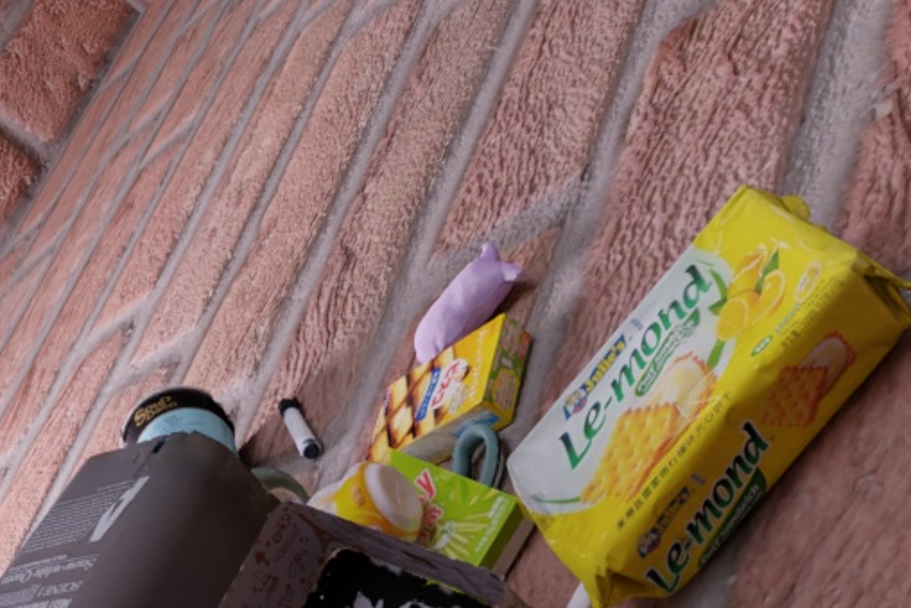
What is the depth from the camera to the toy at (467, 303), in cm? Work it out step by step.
Edge pixels: (503, 260), (416, 362)
Real size across the line of sight ≈ 10.5 cm
Size in the image = √((503 − 416)² + (362 − 260)²) = 134 px
Focal length ≈ 1650 px
Depth = focal length × real size ÷ size in the image = 1650 × 10.5 ÷ 134 = 129.3 cm
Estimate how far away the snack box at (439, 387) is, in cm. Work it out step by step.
Edge pixels: (367, 451), (529, 354)
Real size across the line of sight ≈ 13.9 cm
Size in the image = √((529 − 367)² + (451 − 354)²) = 189 px
Depth = focal length × real size ÷ size in the image = 1650 × 13.9 ÷ 189 = 121.3 cm
